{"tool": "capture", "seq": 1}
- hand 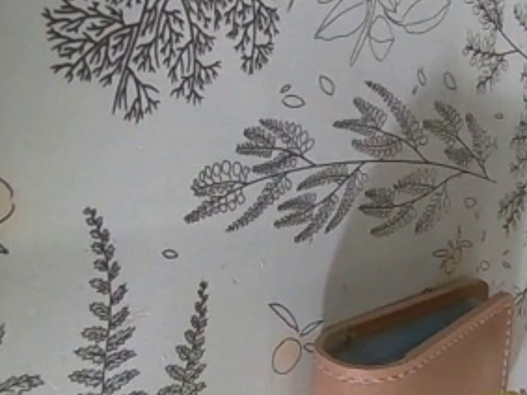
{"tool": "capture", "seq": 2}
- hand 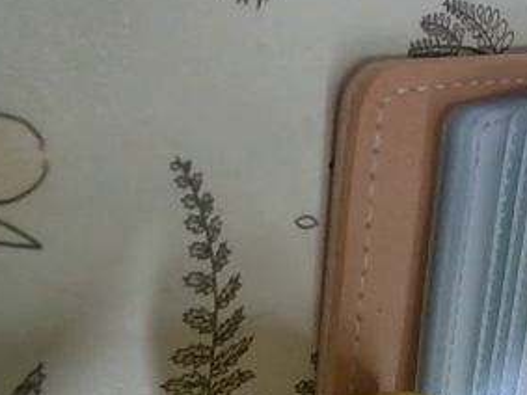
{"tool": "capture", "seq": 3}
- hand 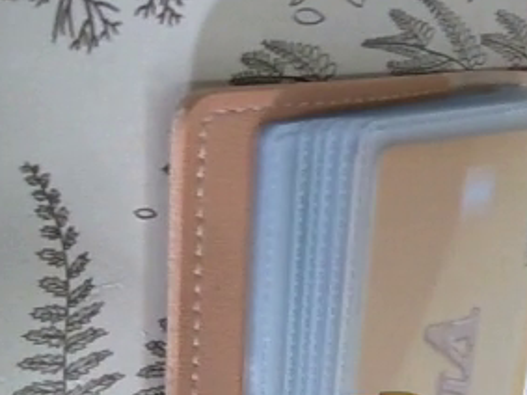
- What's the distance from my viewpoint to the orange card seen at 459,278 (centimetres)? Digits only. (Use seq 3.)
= 13.2
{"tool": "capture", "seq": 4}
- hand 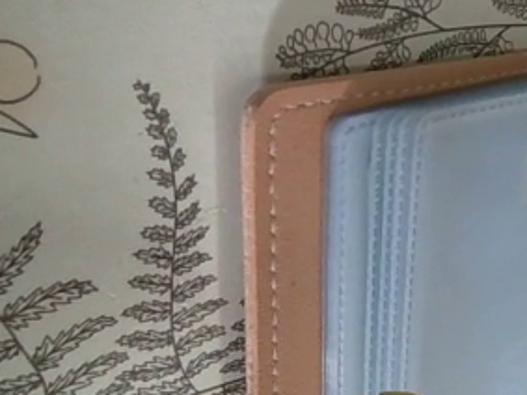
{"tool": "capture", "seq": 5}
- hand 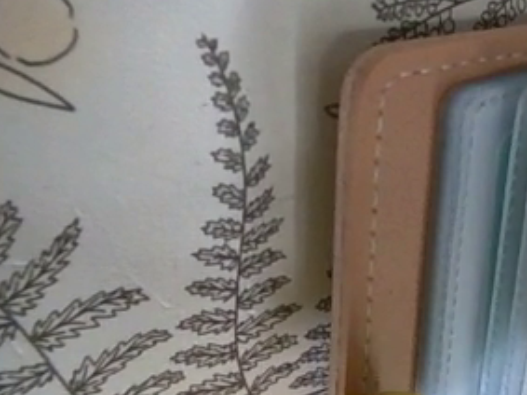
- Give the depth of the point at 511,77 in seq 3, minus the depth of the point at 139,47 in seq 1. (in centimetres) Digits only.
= 2.7
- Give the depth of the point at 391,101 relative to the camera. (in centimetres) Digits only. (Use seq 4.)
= 10.8
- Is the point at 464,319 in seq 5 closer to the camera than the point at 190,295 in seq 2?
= No
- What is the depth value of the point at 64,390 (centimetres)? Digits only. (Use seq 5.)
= 7.8
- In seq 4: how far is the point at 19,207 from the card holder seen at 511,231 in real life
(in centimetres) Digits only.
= 7.7
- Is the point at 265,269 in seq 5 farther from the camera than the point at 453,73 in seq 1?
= No
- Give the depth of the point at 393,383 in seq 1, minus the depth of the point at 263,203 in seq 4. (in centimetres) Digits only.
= 4.9
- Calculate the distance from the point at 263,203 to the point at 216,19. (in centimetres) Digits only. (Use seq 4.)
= 2.6
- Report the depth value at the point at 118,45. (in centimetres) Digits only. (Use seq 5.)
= 6.7
